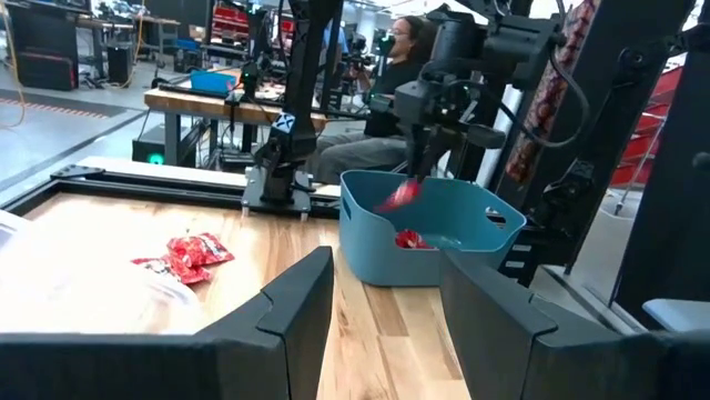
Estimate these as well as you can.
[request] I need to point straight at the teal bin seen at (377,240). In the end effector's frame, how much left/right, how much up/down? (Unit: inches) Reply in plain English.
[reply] Aligning the claw with the teal bin seen at (377,240) in the gripper frame takes 0.6 in right and 6.2 in down.
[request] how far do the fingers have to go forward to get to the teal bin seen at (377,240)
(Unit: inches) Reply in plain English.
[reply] The axial distance from the jaws to the teal bin seen at (377,240) is 13.6 in.
